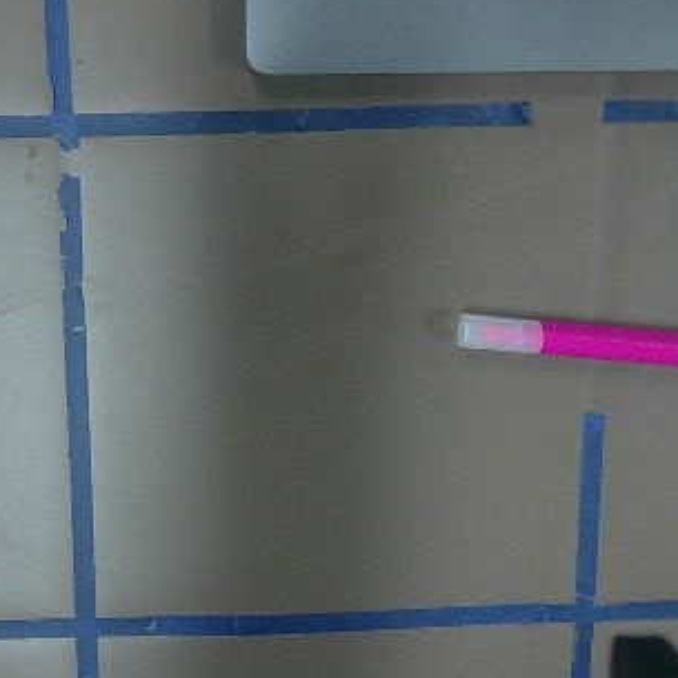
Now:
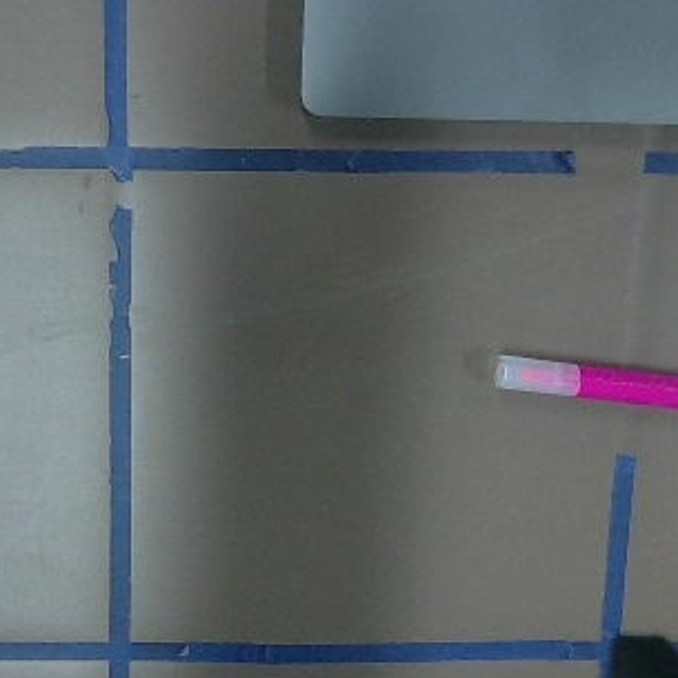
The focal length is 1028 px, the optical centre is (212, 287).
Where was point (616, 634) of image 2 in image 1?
[593, 597]
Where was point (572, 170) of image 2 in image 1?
[529, 121]
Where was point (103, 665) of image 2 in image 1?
[70, 643]
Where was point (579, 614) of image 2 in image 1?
[553, 577]
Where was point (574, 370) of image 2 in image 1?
[537, 327]
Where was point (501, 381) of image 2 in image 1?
[462, 341]
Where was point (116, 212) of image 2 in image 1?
[64, 180]
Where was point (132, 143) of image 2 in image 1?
[77, 110]
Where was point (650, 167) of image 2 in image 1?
[609, 116]
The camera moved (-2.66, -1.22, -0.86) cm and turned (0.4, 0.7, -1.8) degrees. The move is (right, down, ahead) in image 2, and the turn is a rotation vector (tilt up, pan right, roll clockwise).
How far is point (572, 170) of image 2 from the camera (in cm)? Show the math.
Match in image 1: (529, 121)
Lens distortion: small
Without the rotation = (529, 121) rotated by (-0.4, -0.7, 1.8) degrees = (520, 139)
Parallax in x = 520 - 572 = -52 px
Pixels from centre = 520 - 212 = 308 px
Depth = (focal length * move right - pixels from centre * move ahead) / parallax = (1028 * (-2.66) - 308 * (-0.86)) / (-52) = (-2734.48 - (-264.88)) / (-52) = -2469.6 / (-52) = 47.5 cm
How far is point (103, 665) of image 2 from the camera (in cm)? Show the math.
Match in image 1: (70, 643)
Lens distortion: small
Without the rotation = (70, 643) rotated by (-0.4, -0.7, 1.8) degrees = (46, 647)
Parallax in x = 46 - 103 = -57 px
Pixels from centre = 46 - 212 = -166 px
Depth = (focal length * move right - pixels from centre * move ahead) / parallax = (1028 * (-2.66) - (-166) * (-0.86)) / (-57) = (-2734.48 - 142.76) / (-57) = -2877.24 / (-57) = 50.5 cm
